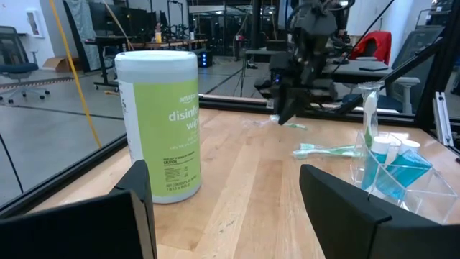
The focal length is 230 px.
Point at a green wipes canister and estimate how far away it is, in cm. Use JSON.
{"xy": [157, 73], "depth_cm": 27.1}
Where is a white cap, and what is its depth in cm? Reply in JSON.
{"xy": [381, 143], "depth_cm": 33.8}
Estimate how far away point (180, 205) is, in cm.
34.9
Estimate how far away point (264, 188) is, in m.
0.390
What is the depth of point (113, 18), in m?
3.649
